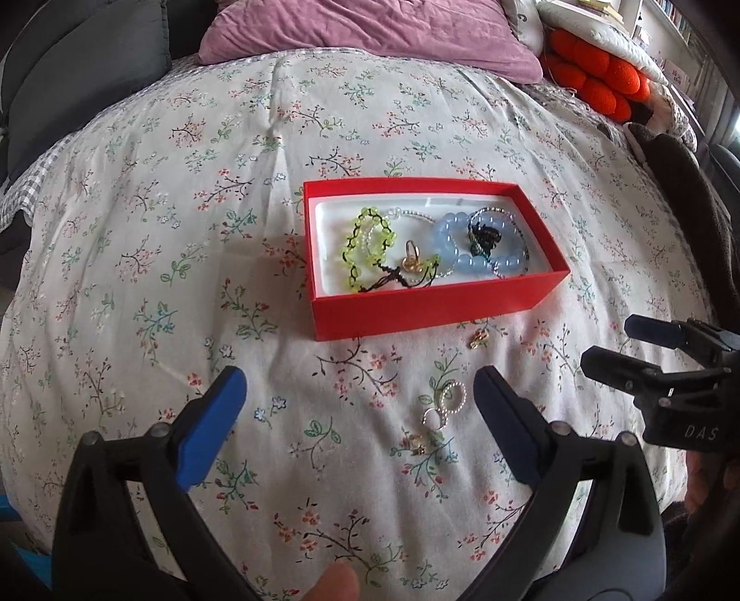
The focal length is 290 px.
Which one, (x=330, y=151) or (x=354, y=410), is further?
(x=330, y=151)

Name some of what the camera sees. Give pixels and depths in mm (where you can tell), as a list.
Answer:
- orange knobbly cushion (596, 74)
- purple pillow (370, 33)
- blue bead bracelet (462, 258)
- dark blanket (684, 194)
- gold ring (411, 263)
- red box (443, 301): 160 mm

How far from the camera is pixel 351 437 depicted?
0.514 ft

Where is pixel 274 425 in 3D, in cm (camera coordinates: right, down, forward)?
(-5.1, 8.2, 15.4)

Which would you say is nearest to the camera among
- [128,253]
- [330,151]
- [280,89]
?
[128,253]

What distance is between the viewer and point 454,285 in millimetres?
147

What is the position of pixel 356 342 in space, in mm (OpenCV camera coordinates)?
(-1, 34, 184)

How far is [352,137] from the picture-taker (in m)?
0.287

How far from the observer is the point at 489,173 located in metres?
0.281

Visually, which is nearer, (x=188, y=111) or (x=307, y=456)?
(x=307, y=456)

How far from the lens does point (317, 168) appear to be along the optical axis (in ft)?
0.851

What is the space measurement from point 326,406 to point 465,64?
705 millimetres

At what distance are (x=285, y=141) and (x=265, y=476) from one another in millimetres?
309

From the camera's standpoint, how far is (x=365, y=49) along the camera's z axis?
42.0 cm

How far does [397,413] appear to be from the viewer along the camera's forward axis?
0.166 m

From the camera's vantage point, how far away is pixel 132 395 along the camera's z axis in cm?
14.6

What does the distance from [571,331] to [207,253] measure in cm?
31.4

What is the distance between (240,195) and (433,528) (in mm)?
303
